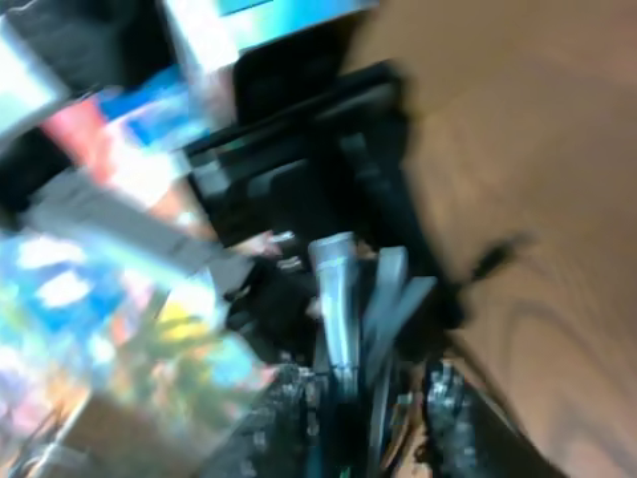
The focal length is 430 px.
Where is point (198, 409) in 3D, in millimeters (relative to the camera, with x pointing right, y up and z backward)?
(-396, -568, -1470)

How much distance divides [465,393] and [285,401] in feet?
0.106

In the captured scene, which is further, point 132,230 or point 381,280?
point 132,230

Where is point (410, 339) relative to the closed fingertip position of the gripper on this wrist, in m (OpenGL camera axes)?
(0.022, 0.003, -0.040)

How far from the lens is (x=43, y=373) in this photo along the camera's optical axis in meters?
1.419

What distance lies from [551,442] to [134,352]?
4.276 ft

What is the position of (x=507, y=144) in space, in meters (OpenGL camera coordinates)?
(0.259, 0.130, -0.568)

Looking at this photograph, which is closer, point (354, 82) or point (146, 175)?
point (354, 82)

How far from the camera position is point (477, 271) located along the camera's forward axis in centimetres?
44.1

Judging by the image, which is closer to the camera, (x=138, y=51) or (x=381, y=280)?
(x=381, y=280)

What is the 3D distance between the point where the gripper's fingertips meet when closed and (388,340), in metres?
0.035

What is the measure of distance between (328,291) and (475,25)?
813mm

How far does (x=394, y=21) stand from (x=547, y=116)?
0.382 meters

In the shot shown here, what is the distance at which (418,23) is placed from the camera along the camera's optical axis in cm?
78.3

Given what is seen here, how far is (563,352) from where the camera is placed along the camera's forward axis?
0.306 meters

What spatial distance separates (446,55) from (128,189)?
2.511ft

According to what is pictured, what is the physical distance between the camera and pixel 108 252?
1.325ft

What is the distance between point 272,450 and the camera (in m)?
0.069

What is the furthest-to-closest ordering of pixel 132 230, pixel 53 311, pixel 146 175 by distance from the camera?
pixel 53 311 → pixel 146 175 → pixel 132 230

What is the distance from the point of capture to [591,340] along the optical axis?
295 mm

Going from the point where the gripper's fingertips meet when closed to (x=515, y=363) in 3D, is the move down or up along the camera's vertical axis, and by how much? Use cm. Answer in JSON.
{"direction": "down", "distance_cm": 6.5}

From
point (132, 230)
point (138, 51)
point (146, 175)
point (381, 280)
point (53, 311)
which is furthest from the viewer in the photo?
point (53, 311)

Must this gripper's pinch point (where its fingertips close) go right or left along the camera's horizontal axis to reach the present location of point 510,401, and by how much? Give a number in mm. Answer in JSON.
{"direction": "right", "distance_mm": 137}

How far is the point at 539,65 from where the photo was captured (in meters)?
0.653

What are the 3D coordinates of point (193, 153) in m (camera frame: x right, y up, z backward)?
(-0.044, 0.031, -0.158)

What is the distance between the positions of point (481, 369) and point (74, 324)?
127.7 centimetres

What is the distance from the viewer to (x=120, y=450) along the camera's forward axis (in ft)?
4.782
